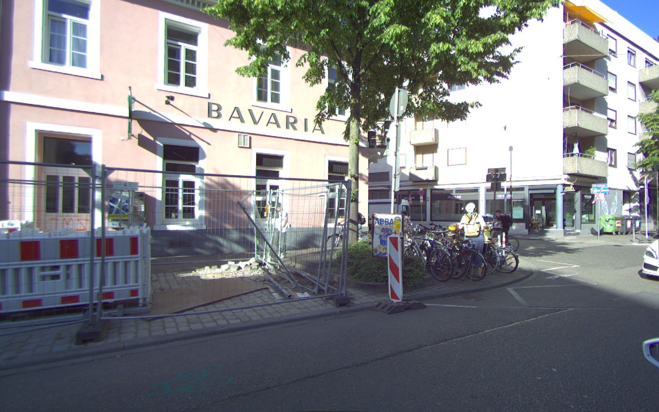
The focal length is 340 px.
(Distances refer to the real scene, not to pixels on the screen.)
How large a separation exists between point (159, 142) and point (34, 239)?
22.4 feet

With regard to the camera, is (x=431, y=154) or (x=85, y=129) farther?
(x=431, y=154)

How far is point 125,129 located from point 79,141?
1.44 m

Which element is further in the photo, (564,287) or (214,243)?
(214,243)

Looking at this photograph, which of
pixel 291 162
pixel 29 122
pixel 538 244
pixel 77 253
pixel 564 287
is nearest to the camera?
pixel 77 253

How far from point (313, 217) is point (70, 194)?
779 cm

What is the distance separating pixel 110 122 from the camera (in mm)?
9925

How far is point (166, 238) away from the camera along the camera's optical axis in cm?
1069

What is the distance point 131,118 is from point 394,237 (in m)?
8.95

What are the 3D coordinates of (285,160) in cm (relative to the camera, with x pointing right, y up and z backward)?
(-178, 173, -1278)

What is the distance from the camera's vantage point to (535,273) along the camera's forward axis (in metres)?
8.63

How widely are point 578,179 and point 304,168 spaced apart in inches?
856

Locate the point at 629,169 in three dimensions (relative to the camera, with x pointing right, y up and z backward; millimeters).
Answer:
(25500, 3231, -28905)

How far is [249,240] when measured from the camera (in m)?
12.0

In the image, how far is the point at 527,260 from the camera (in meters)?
11.1

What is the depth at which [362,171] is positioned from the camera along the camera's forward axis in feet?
47.8

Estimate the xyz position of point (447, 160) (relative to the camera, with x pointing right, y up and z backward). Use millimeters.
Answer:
(9350, 3723, -27449)

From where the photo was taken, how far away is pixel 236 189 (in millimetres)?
11838

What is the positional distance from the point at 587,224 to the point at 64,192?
30626 millimetres

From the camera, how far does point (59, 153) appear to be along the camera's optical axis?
1377 cm

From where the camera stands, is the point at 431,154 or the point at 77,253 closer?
the point at 77,253

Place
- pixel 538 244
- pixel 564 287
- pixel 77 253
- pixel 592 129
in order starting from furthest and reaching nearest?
pixel 592 129 → pixel 538 244 → pixel 564 287 → pixel 77 253

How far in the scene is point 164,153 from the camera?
10762 mm
